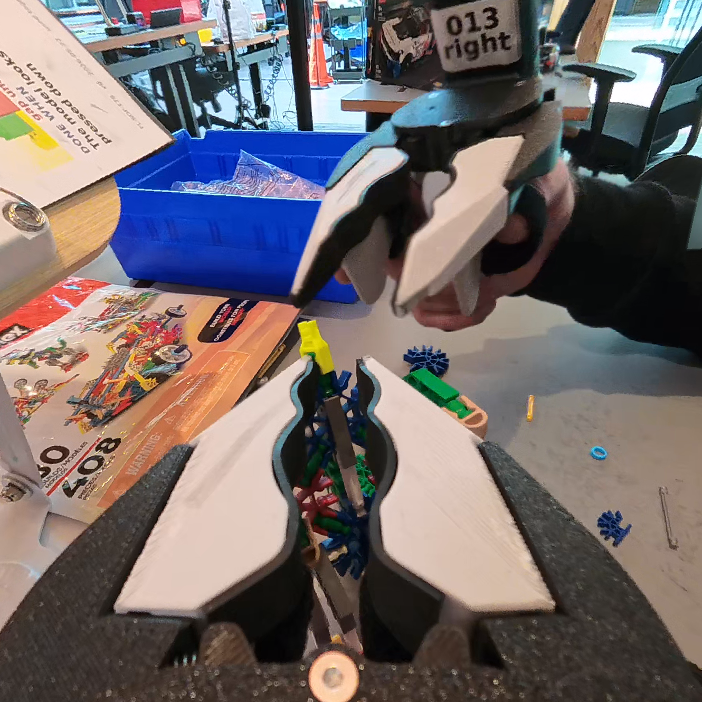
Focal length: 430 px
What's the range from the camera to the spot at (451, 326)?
270 millimeters

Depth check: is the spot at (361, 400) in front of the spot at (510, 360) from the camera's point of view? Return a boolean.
true

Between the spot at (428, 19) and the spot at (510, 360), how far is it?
1530 millimeters

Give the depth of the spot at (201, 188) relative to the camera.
498 millimeters

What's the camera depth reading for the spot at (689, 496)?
253 millimeters

